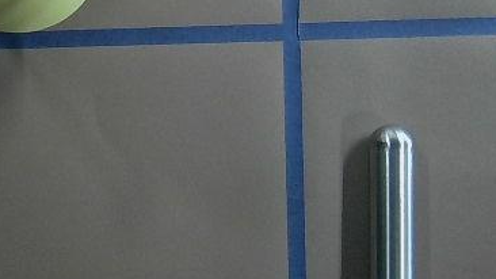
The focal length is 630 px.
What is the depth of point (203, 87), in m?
0.354
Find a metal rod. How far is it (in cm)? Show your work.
Pixel: (392, 172)
Edges: (373, 274), (413, 274)
Size in the image = 413 - 373 = 40 px
Real size: about 2.1 cm
Distance from the camera = focal length * real size / size in the image = 630 * 2.1 / 40 = 33.1 cm
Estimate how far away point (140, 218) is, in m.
0.357
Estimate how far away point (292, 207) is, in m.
0.353
